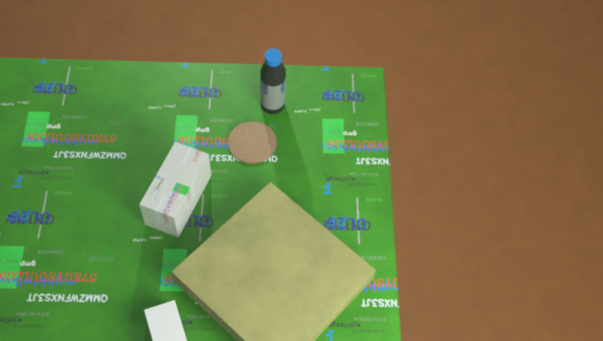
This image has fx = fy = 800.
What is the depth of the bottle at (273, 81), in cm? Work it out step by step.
True size ≈ 4.4 cm
Opposite edges: (260, 81), (285, 81)
Size in pixels = 285 − 260 = 25 px
Distance from the camera = focal length × true size / size in pixels = 800 × 4.4 / 25 = 140.8 cm
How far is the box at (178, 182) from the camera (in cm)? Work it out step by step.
True size ≈ 15.0 cm
Opposite edges: (155, 228), (196, 150)
Size in pixels = √((196 − 155)² + (228 − 150)²) = 88 px
Distance from the camera = focal length × true size / size in pixels = 800 × 15.0 / 88 = 136.4 cm
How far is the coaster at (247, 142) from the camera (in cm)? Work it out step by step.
True size ≈ 8.7 cm
Opposite edges: (228, 142), (276, 142)
Size in pixels = 276 − 228 = 48 px
Distance from the camera = focal length × true size / size in pixels = 800 × 8.7 / 48 = 145.0 cm
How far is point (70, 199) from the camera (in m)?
1.397
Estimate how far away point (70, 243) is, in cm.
135.6
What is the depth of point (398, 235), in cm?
232.3
